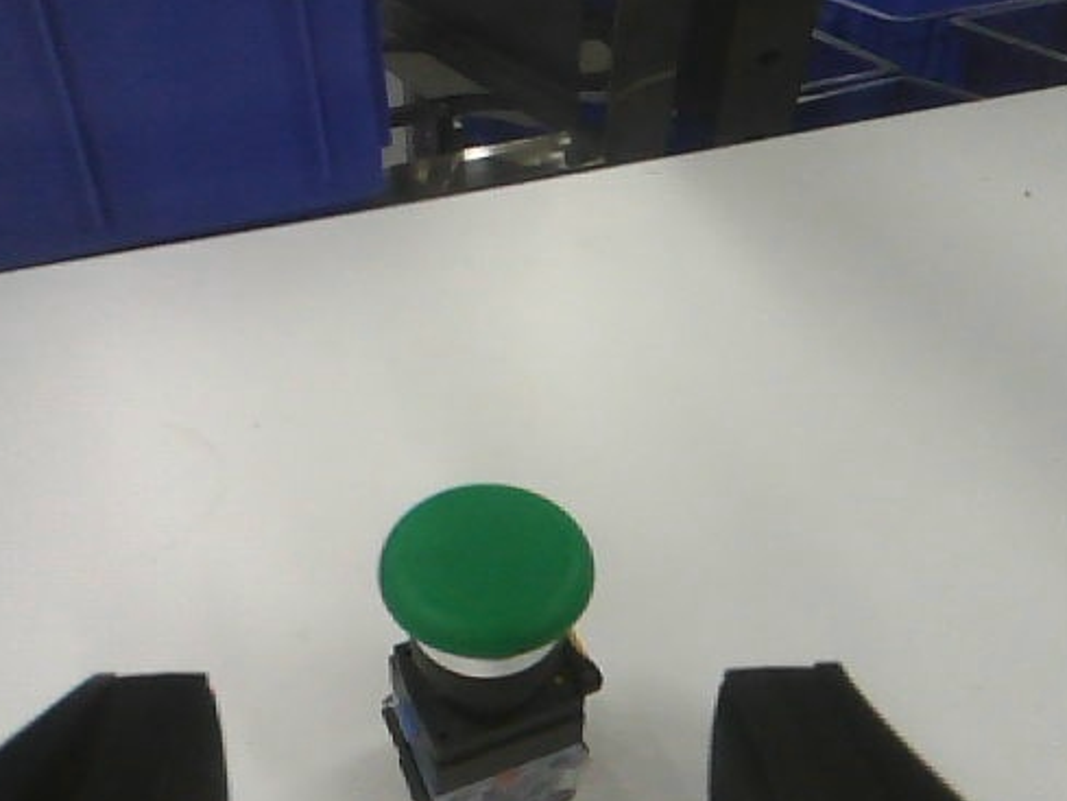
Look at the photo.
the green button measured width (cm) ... 3.7
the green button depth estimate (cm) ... 18.6
